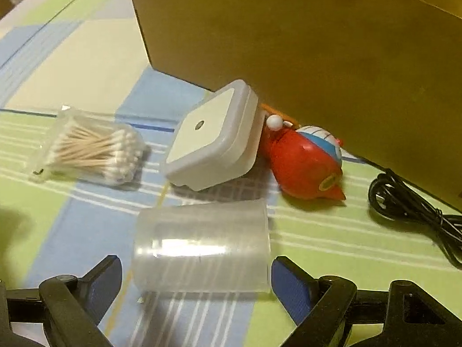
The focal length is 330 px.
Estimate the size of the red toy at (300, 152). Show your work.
Physical size: about 4.4 cm
Edges: (298, 127), (305, 200)
Size in the image = sqrt((305 - 298)^2 + (200 - 127)^2) = 73 px
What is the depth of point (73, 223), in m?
0.220
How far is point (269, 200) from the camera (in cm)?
21.3
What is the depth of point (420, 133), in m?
0.167
